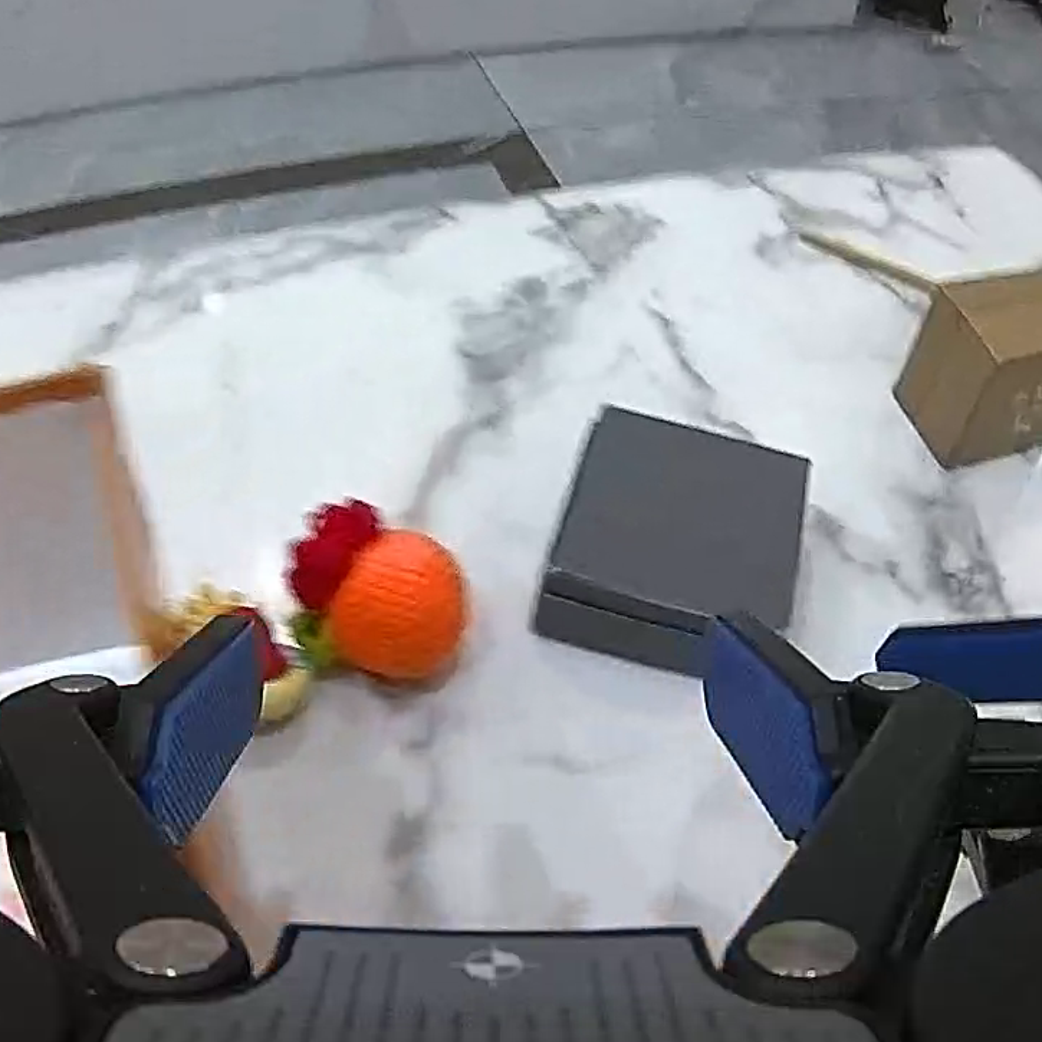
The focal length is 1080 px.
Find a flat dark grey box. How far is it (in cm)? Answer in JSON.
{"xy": [680, 542], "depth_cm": 31.1}
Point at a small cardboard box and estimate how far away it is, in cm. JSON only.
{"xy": [1003, 370], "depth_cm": 34.6}
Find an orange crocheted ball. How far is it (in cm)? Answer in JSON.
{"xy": [400, 607], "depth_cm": 28.8}
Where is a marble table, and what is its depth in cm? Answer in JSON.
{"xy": [486, 341], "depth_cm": 41.5}
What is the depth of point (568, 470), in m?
0.371
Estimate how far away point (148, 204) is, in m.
1.122
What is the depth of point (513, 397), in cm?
39.4
